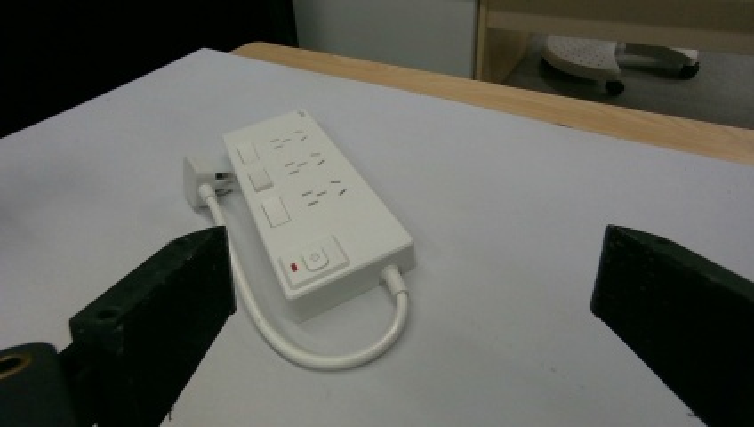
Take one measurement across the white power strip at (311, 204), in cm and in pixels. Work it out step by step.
Real size ≈ 8.3 cm
Edge pixels: (258, 230), (363, 181)
Size in the image = √((363 − 258)² + (230 − 181)²) = 116 px
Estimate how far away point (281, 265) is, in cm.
23.6
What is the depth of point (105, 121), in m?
0.467
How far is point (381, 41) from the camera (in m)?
1.571
